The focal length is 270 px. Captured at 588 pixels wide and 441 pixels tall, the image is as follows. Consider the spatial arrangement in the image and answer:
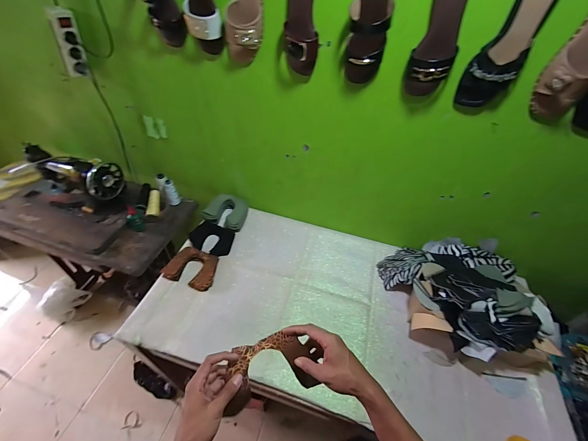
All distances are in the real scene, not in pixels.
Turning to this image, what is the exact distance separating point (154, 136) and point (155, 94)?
17.1 cm

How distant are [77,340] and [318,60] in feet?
5.912

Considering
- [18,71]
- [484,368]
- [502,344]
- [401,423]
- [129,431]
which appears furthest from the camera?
[18,71]

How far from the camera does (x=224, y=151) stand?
1.012m

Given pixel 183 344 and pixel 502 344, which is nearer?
pixel 502 344

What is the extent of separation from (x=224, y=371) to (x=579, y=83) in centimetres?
83.9

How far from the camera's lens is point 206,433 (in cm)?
37.7

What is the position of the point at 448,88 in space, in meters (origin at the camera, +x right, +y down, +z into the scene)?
(0.361, -0.309, 0.635)

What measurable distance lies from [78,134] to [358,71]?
1.244 m

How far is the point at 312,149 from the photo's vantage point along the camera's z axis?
2.939 ft

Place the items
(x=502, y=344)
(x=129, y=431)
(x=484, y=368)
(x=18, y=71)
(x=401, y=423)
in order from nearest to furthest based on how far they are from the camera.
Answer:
(x=401, y=423) < (x=502, y=344) < (x=484, y=368) < (x=129, y=431) < (x=18, y=71)

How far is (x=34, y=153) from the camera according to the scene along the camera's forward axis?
39.87 inches

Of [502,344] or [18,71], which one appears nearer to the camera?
[502,344]

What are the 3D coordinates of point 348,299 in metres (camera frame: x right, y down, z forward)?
(0.180, 0.259, 0.891)

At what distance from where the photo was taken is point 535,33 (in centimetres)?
51.6

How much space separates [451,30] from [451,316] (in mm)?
681

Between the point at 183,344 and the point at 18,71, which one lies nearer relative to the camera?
the point at 183,344

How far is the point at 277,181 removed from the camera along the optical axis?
103.3 cm

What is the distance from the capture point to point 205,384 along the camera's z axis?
436mm

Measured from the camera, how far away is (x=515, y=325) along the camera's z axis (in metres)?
0.681

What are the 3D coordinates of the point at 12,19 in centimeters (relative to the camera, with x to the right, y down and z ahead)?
(-133.8, -95.3, 128.9)

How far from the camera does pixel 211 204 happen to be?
3.469 feet

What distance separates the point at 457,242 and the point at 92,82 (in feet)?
4.471
